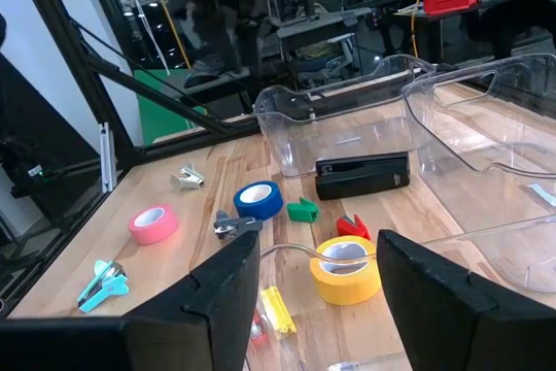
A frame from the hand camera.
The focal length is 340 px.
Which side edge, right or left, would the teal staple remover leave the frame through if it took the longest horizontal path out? right
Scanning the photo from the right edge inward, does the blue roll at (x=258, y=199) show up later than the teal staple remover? no
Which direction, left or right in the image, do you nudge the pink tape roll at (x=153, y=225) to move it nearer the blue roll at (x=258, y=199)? right
